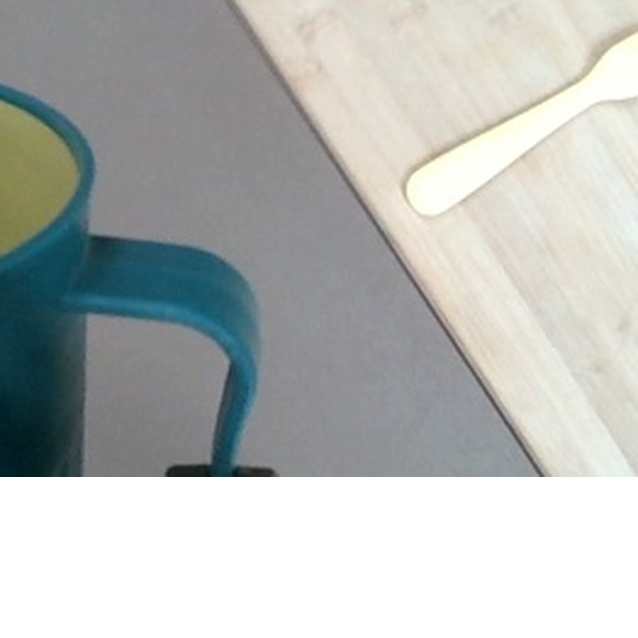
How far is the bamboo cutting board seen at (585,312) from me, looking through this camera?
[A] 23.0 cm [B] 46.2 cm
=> B
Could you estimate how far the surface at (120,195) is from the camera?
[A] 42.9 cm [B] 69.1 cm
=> A
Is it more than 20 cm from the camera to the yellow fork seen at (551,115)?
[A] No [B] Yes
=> B
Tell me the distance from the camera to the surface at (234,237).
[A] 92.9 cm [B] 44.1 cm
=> B
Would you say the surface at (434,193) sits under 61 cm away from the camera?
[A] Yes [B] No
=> A
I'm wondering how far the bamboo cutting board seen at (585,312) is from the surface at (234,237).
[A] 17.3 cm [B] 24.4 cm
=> A
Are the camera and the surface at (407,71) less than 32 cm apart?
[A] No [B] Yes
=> A
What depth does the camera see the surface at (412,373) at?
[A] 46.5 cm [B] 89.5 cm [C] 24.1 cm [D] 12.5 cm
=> A
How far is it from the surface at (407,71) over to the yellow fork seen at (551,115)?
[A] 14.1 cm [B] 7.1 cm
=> B
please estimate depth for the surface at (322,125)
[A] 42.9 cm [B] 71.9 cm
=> A
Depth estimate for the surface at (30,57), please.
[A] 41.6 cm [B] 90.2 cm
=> A
